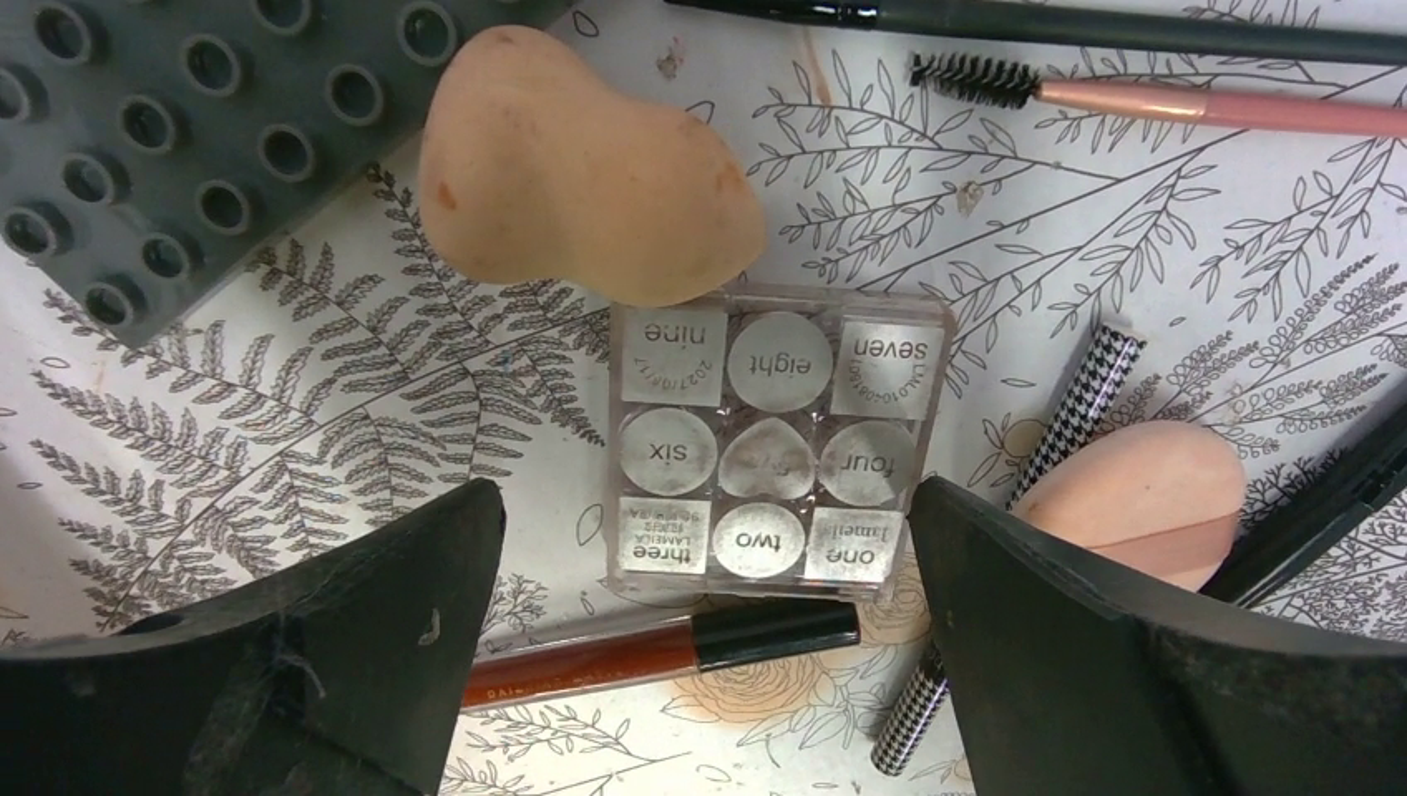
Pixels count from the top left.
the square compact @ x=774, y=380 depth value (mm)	139
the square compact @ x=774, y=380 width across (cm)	6
